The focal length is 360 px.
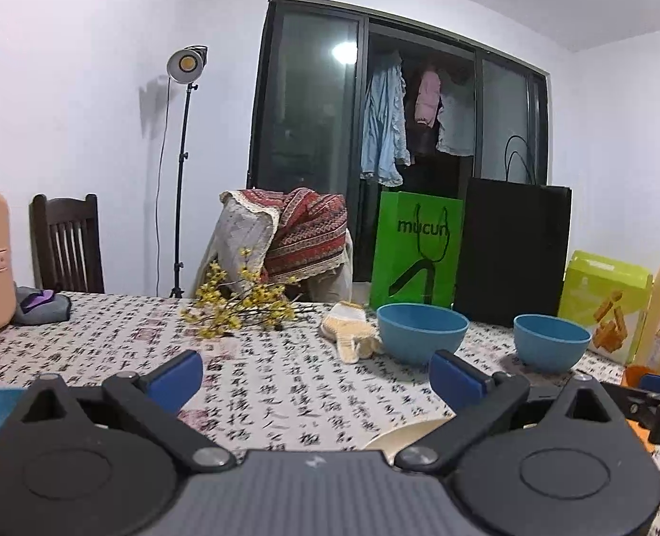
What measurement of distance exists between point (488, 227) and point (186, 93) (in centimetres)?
173.1

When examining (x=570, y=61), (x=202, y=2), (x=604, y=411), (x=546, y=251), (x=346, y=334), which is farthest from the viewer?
(x=570, y=61)

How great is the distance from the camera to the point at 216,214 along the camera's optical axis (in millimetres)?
1917

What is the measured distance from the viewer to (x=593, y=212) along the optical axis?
2421 millimetres

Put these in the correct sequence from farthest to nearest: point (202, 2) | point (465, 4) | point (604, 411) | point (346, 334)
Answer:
point (465, 4), point (202, 2), point (346, 334), point (604, 411)

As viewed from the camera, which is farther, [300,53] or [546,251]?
[300,53]

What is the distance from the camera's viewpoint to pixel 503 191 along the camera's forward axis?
0.734 meters

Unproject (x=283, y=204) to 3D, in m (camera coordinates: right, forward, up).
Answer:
(-0.163, 1.245, 0.225)

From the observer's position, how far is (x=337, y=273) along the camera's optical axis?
4.613ft

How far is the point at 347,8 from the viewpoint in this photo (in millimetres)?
1979

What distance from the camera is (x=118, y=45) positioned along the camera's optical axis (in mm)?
1086

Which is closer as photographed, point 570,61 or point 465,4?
point 465,4

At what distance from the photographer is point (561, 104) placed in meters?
2.443

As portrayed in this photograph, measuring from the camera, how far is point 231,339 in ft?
1.907

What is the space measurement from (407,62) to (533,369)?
296.0cm

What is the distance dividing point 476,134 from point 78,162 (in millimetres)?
2566

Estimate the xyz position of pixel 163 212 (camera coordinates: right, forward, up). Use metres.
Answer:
(-0.913, 1.790, 0.303)

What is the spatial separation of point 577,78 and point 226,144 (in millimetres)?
3191

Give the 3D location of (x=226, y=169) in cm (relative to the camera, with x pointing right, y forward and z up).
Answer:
(-58.8, 191.5, 55.8)

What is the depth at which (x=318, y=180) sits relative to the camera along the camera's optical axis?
89.29 inches

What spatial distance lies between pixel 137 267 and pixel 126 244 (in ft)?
0.666

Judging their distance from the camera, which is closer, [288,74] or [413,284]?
[413,284]

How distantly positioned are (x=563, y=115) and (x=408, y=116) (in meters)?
1.459
